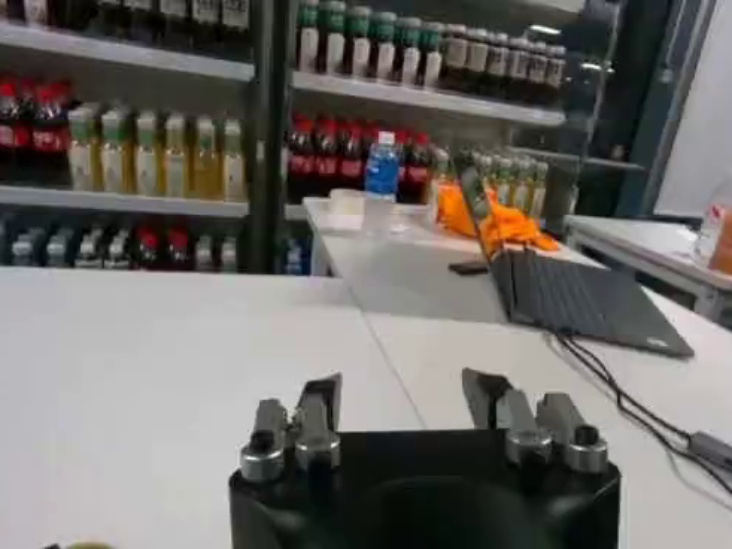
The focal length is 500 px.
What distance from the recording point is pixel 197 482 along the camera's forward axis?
342 millimetres

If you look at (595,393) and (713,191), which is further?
(713,191)

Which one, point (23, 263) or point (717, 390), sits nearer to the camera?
point (717, 390)

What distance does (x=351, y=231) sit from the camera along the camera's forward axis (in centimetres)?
102.4

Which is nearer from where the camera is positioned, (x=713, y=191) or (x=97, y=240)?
(x=97, y=240)

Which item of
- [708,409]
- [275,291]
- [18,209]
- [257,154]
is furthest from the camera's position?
[18,209]

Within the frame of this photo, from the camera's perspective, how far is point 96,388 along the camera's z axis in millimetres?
430

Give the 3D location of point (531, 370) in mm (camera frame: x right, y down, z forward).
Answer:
(188, 109, 548)

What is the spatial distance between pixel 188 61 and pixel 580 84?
3.789 feet

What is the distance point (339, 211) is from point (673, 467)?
879 millimetres

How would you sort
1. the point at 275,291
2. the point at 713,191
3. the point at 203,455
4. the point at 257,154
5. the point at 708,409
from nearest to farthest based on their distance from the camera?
the point at 203,455, the point at 708,409, the point at 275,291, the point at 257,154, the point at 713,191

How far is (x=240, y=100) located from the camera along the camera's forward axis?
62.93 inches

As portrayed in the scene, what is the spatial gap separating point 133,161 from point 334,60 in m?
0.60

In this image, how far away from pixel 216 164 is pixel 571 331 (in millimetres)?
1056

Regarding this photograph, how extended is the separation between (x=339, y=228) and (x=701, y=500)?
792mm

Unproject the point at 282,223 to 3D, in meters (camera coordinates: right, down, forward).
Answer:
(-0.224, -0.139, 1.360)

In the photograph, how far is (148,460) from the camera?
35.7cm

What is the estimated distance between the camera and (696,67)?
92.33 inches

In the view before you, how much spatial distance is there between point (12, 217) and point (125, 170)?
0.41m

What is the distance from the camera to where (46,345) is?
0.49m

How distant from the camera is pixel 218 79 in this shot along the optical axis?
156.3 centimetres

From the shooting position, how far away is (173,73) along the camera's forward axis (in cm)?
152.7

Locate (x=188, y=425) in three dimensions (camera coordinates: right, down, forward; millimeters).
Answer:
(-140, 120, 397)
